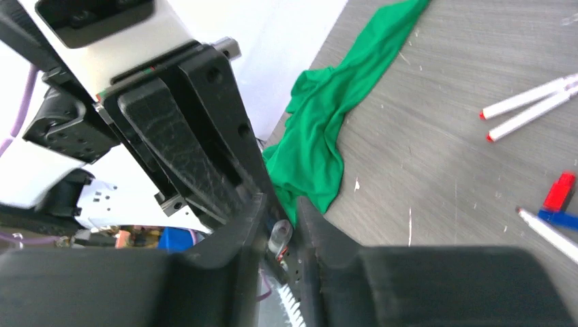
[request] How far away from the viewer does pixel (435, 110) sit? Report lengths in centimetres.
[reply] That's 37.2 cm.
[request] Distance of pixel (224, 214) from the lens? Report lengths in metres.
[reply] Roughly 0.153 m.
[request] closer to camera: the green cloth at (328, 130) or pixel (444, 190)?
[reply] That's pixel (444, 190).
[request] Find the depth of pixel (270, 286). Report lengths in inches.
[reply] About 20.9 in from the camera.
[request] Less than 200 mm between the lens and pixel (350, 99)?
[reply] No
